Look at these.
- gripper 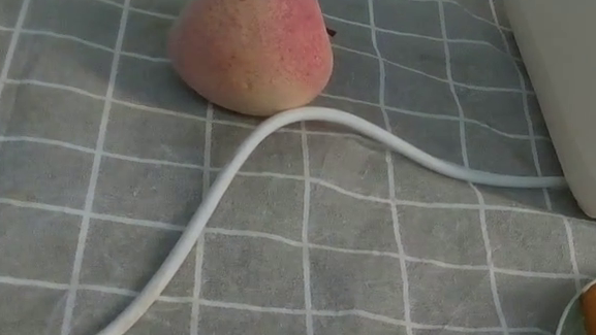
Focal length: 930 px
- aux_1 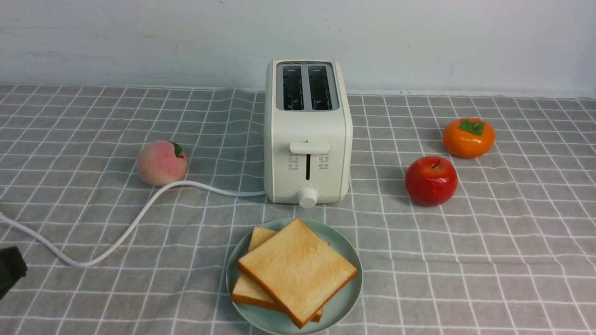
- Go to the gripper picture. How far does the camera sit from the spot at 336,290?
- 417 mm
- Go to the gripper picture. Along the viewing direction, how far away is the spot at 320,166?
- 470 mm
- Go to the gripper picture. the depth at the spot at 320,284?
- 416 mm
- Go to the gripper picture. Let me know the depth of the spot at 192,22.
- 448 mm
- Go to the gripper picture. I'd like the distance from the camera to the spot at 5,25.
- 468 mm
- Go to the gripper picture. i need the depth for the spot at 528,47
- 558 mm
